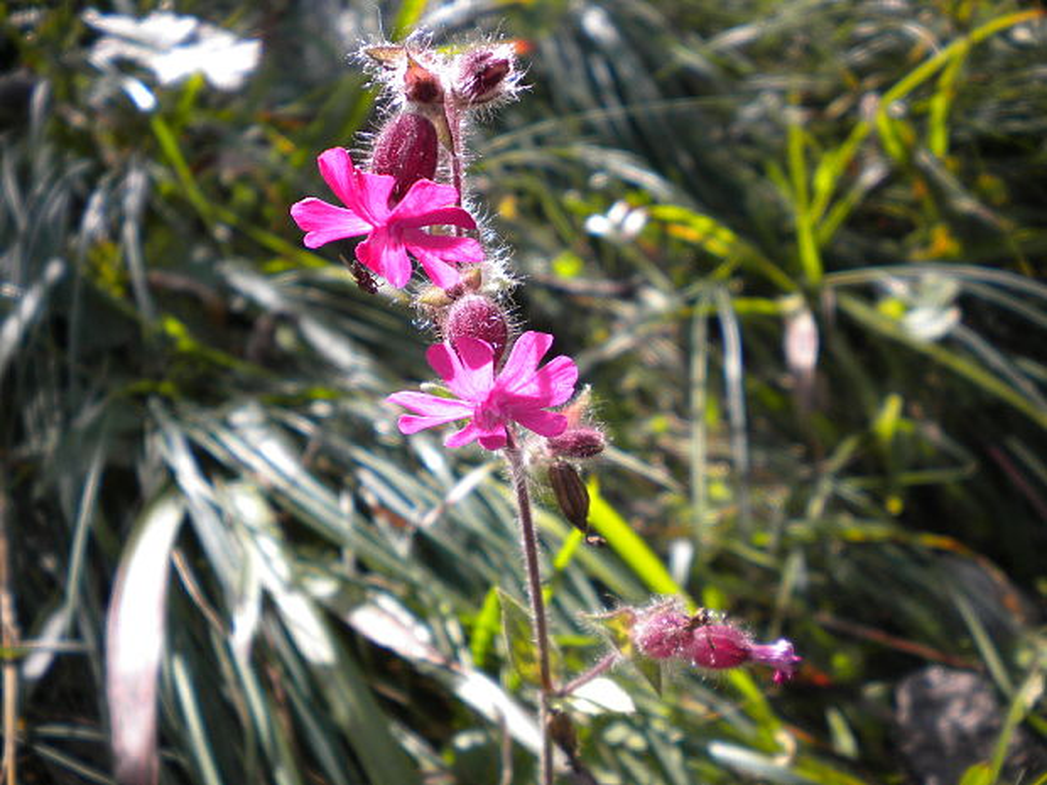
Let me know the depth of the drooping bud at (706, 642). Give it in cm. No need to be exact. Answer: The distance from the camera to the drooping bud at (706, 642) is 16 centimeters.
